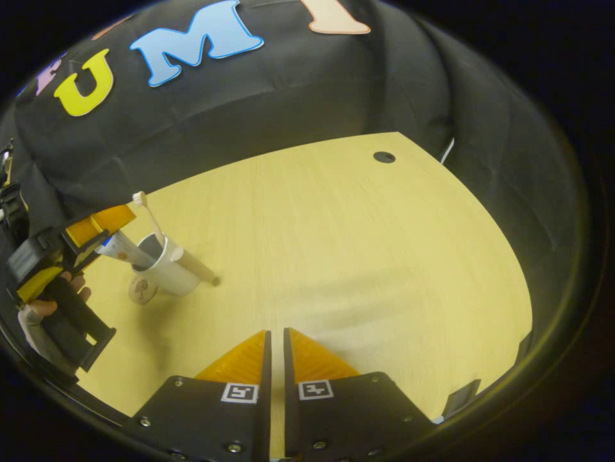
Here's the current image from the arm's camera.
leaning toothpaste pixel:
(x=122, y=248)
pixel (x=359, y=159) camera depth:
48.7 cm.
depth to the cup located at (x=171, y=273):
24.9 cm.
